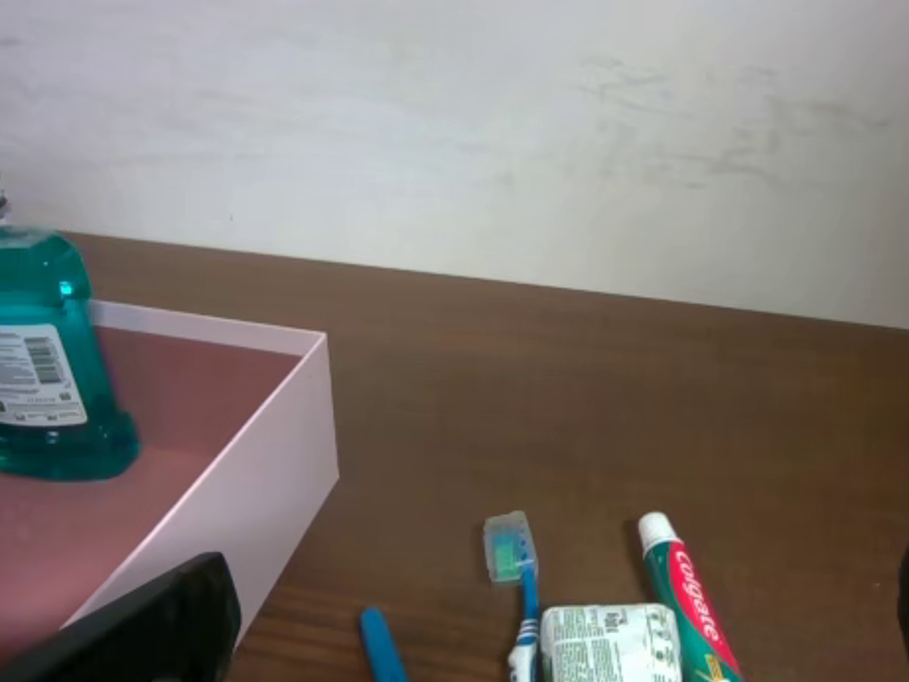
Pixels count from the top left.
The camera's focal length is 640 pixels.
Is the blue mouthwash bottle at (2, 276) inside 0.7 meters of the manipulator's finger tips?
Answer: Yep.
